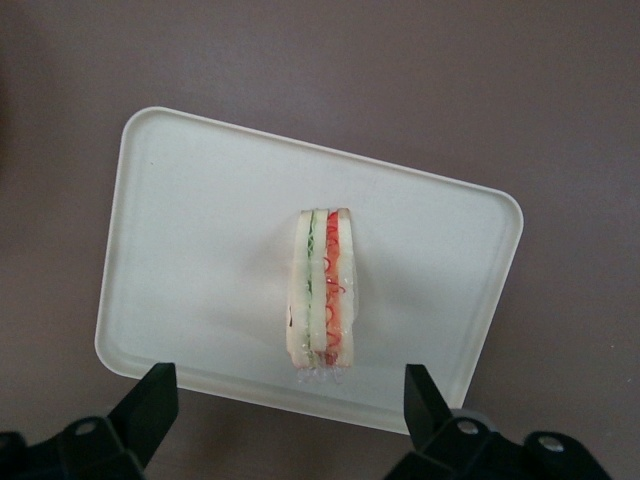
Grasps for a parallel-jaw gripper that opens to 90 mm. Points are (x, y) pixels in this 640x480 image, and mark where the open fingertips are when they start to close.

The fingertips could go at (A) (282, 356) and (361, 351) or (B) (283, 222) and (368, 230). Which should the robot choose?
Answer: A

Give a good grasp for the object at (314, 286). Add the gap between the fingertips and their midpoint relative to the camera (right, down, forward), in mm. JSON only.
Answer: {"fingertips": [[273, 300], [370, 308]], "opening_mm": 78, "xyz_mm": [-1, 48, 312]}

